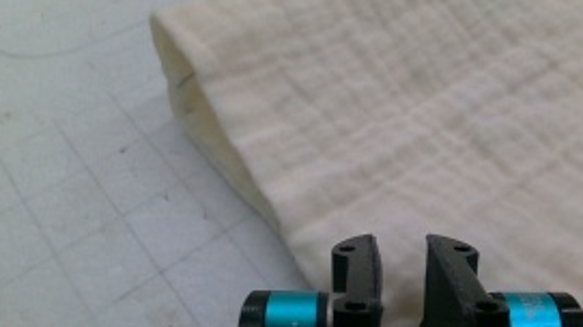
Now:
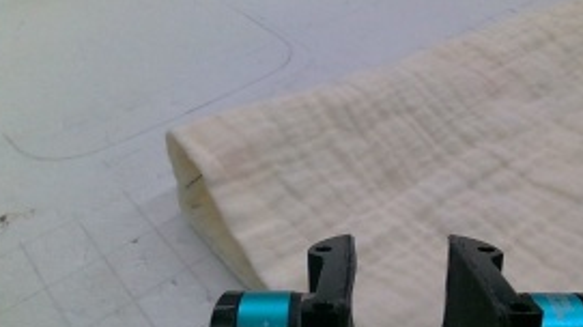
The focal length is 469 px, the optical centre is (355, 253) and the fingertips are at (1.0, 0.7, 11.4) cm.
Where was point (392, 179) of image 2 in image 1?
[419, 81]
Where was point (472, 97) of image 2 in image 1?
out of view
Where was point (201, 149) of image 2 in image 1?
[191, 36]
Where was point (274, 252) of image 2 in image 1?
[278, 162]
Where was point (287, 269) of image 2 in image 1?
[293, 182]
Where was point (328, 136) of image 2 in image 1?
[344, 26]
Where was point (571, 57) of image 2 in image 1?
out of view
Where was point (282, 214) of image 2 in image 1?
[289, 117]
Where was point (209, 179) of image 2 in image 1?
[201, 73]
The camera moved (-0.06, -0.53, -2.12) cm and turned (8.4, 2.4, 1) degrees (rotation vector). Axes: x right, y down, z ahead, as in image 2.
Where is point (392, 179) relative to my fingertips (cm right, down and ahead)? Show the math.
Same point in image 1: (419, 81)
Lens distortion: small
With the camera's turn undone = (419, 81) rotated by (-8.4, -2.4, -1) degrees = (395, 155)
Parallax in y = 155 − 179 = -24 px
Pixels from centre = 155 − 253 = -98 px
Depth = (focal length × move down − pixels from centre × move ahead) / parallax = (469 × (-0.53) − (-98) × (-2.12)) / (-24) = (-248.57 − 207.76) / (-24) = -456.33 / (-24) = 19.0 cm
Right of the camera = (x − centre x) × depth / focal length = (392 − 355) × 19.0 / 469 = 1.5 cm
Down from the camera = (y − centre y) × depth / focal length = (179 − 253) × 19.0 / 469 = -3.0 cm
From the fingertips = (right, down, depth) − fingertips = (1.5, -3.0, 19.0) − (1.0, 0.7, 11.4) = (0.5, -3.7, 7.6) cm
If I closed now, would that point be between the fingertips? no
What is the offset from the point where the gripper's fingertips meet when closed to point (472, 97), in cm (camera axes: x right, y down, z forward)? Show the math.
Same point in image 1: out of view, so can't triangulate
Estimated depth ≈ 22.0 cm
Right of the camera = (x − centre x) × depth / focal length = (472 − 355) × 22.0 / 469 = 5.5 cm
Down from the camera = (y − centre y) × depth / focal length = (97 − 253) × 22.0 / 469 = -7.3 cm
From the fingertips = (right, down, depth) − fingertips = (5.5, -7.3, 22.0) − (1.0, 0.7, 11.4) = (4.5, -8.0, 10.6) cm
If I closed now, would that point be between the fingertips? no
